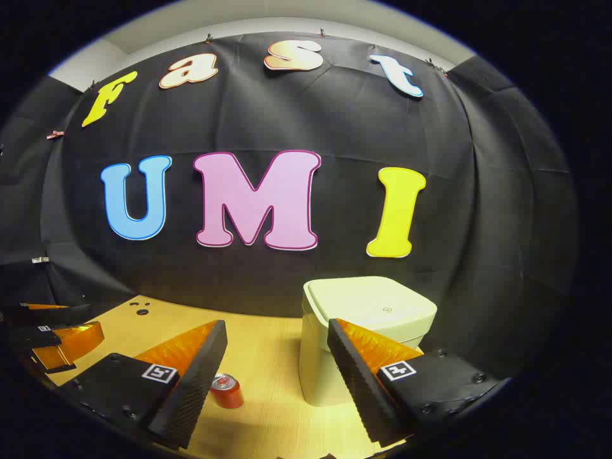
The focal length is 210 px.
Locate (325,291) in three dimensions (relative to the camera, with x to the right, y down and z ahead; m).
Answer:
(0.038, 0.126, 0.357)

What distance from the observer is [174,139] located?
0.459 meters

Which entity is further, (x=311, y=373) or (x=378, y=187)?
(x=378, y=187)

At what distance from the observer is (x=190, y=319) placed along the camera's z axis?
1.999 feet

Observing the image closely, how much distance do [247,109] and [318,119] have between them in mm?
200

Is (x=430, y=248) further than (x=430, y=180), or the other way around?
(x=430, y=248)

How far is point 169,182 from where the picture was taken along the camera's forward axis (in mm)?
492

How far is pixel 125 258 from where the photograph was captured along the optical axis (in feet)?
1.788

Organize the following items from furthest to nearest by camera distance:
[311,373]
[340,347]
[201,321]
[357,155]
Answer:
[201,321], [357,155], [311,373], [340,347]

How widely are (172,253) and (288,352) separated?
511 millimetres

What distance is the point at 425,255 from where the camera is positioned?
2.057ft

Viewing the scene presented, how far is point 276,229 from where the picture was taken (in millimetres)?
567

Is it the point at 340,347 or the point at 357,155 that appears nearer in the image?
the point at 340,347

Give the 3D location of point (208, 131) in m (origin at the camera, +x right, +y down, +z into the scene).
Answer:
(-0.260, -0.318, 0.471)

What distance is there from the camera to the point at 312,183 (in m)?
0.541

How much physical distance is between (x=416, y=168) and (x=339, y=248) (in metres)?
0.374

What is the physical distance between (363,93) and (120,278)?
120.8 centimetres

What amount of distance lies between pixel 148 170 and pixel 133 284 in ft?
1.812

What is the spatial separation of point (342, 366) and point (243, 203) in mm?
510

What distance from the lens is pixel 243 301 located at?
66.8cm

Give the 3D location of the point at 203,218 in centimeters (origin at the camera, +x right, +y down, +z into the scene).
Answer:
(-29.3, -3.9, 53.7)

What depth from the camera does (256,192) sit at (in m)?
0.530

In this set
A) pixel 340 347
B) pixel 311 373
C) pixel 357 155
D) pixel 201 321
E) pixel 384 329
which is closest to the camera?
pixel 340 347
